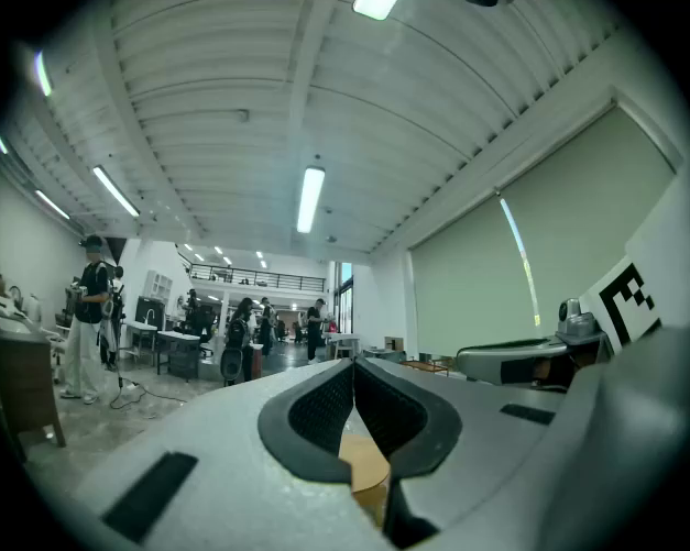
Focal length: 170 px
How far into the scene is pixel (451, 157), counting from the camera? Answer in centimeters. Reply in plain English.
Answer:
Seen from the camera, pixel (451, 157) lies at a depth of 144.4 cm.
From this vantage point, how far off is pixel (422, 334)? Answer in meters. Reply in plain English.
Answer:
Relative to the camera, pixel (422, 334) sits at a depth of 2.410 m.
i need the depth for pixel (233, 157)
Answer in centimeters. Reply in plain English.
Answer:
The depth of pixel (233, 157) is 145.7 cm.
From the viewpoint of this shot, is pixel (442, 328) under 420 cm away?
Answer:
Yes
